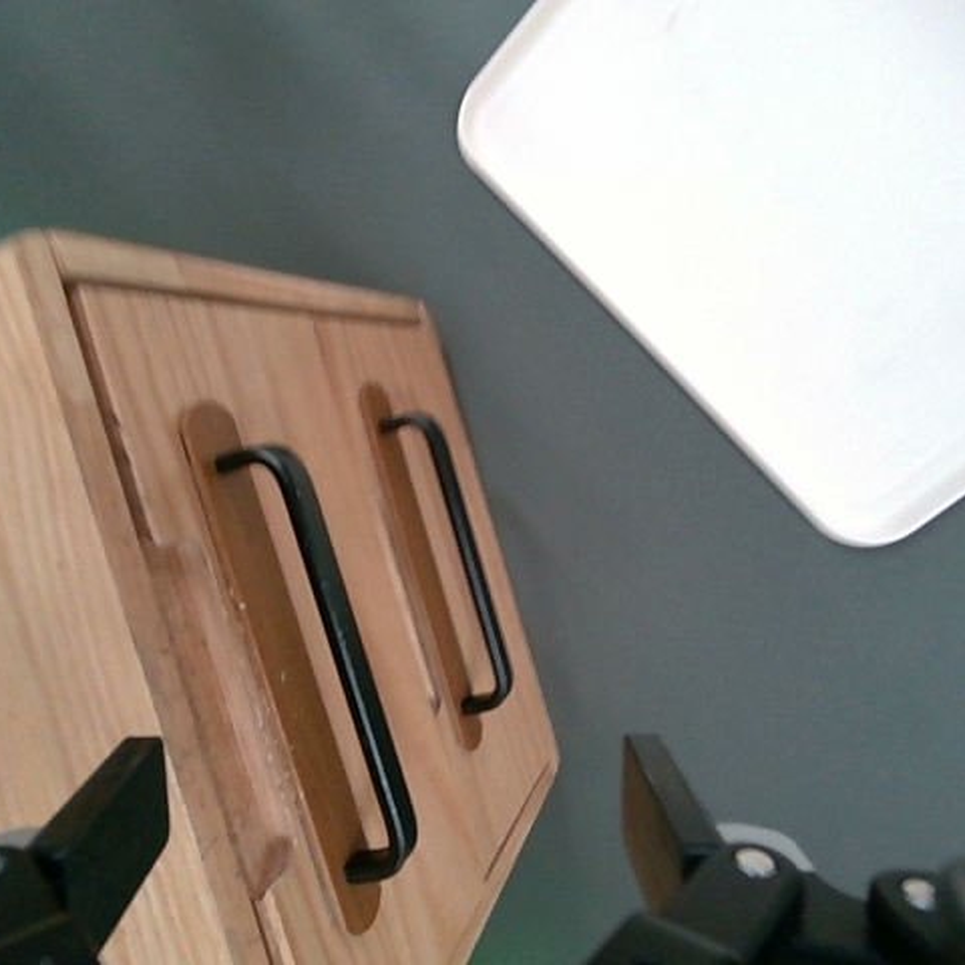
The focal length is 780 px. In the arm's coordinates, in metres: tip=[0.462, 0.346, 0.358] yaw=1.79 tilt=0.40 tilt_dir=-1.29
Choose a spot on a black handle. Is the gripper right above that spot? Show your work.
Black handle: pixel (370, 865)
Spot straight below the gripper: (653, 479)
Gap right in the picture ≈ -0.062 m
Gap up in the picture ≈ -0.110 m
Picture right, in the arm's axes = (cos(yaw), sin(yaw)) = (cos(1.79), sin(1.79)) = (-0.217, 0.976)
Picture up, in the arm's axes = (-sin(yaw), cos(yaw)) = (-0.976, -0.217)
Move = gap right * picture right + gap up * picture up = -0.062 * (-0.217, 0.976) + (-0.110) * (-0.976, -0.217) = (0.121, -0.037) m
Goal = tip + move = (0.462, 0.346) + (0.121, -0.037) = (0.583, 0.309) m
Length of the move = sqrt(0.121^2 + (-0.037)^2) = 0.127 m
Lined up (within 0.02 m)? 0.127 >= 0.02, so no
